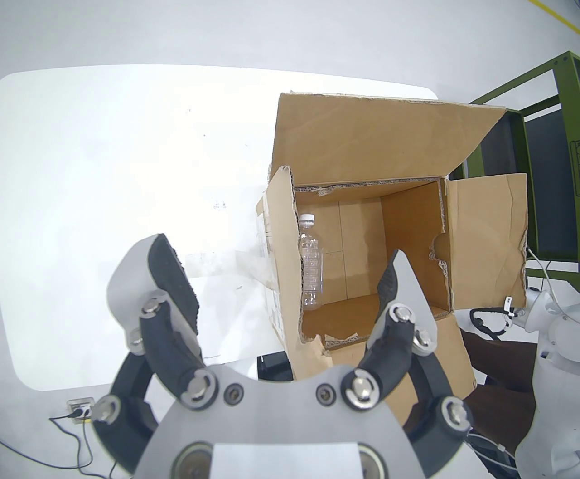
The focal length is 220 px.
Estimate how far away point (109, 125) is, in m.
0.374
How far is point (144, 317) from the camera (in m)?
0.079
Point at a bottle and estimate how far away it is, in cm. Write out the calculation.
Location: (311, 248)
Endpoints: (309, 213), (313, 309)
Apparent span = sqrt((313 - 309)^2 + (309 - 213)^2) = 96 px
Real span ≈ 19.0 cm
Distance = focal length * real span / apparent span = 220 * 19.0 / 96 = 43.5 cm
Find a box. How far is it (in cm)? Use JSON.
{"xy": [369, 165], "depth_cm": 28.8}
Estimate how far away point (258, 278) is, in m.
0.441
